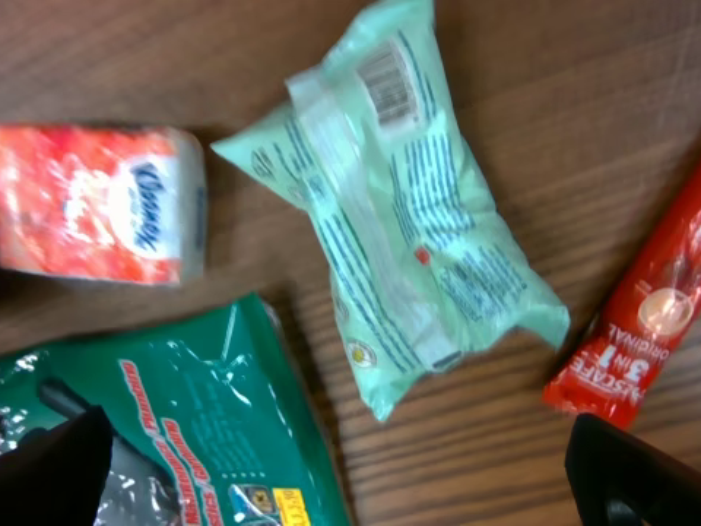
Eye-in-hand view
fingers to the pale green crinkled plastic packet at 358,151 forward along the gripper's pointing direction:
7.9 cm
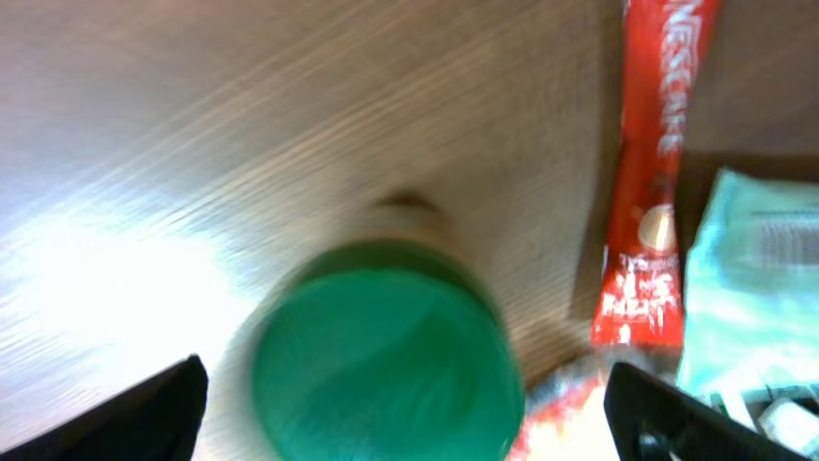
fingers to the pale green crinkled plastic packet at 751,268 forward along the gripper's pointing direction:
5.1 cm
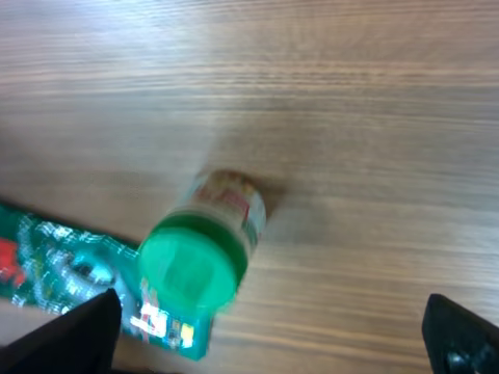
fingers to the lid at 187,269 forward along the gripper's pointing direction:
8.8 cm
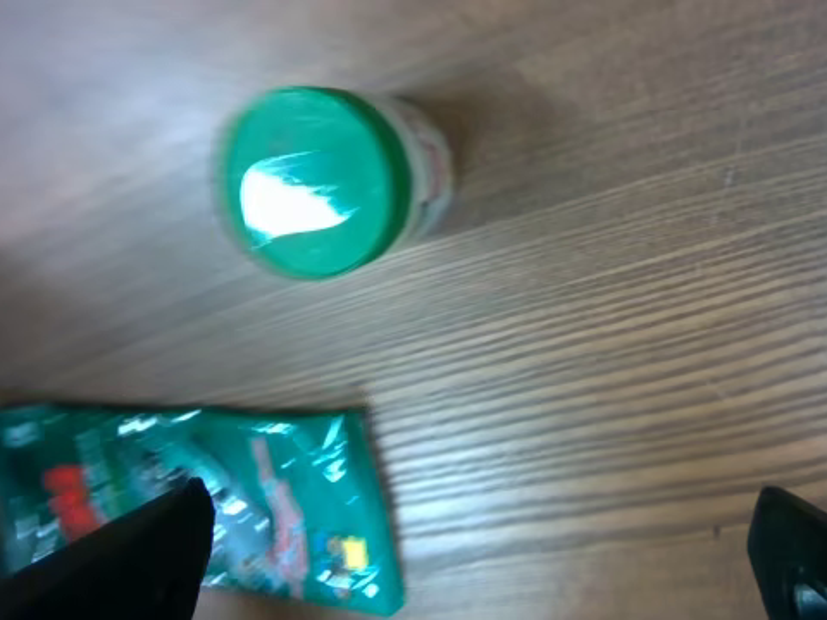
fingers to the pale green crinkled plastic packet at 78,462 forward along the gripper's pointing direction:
21.1 cm
